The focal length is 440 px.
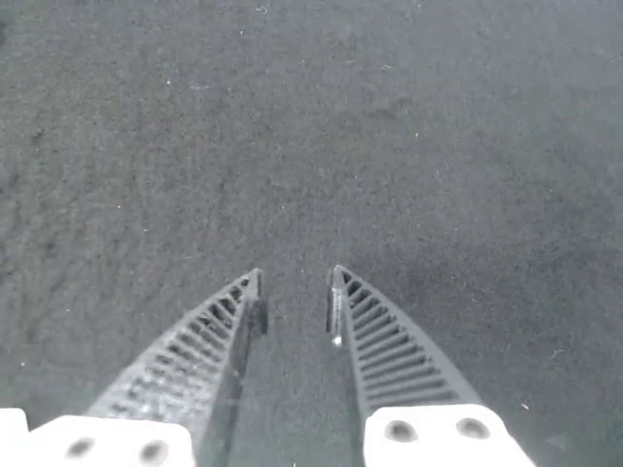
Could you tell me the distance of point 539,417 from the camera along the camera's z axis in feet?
0.51

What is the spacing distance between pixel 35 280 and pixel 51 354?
1.28 inches

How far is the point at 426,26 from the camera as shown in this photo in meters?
0.23

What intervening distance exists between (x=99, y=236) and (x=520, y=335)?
0.17 metres

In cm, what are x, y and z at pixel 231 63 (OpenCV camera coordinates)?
(-3.7, -8.2, 22.2)

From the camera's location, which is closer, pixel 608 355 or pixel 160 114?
pixel 608 355

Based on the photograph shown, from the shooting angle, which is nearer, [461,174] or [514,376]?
[514,376]

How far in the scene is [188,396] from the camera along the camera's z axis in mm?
84

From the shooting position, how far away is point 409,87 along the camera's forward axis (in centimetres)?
21.2

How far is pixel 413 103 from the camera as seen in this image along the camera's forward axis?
0.21 meters

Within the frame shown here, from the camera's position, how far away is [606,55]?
21.3cm

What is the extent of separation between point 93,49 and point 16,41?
45 millimetres

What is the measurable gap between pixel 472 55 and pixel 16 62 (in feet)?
0.76

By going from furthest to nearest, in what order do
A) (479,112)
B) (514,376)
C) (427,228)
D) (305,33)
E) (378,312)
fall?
(305,33), (479,112), (427,228), (514,376), (378,312)

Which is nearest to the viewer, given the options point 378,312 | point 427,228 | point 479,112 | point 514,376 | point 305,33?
point 378,312

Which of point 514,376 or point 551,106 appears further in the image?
point 551,106

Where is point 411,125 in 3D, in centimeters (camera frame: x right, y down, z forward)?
(4.9, -4.7, 20.4)

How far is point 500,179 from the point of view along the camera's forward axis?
192mm

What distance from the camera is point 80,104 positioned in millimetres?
217

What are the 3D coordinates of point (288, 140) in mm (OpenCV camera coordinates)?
(-8, -40, 204)

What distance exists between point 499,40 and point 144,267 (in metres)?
0.20

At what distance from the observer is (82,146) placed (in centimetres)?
20.8
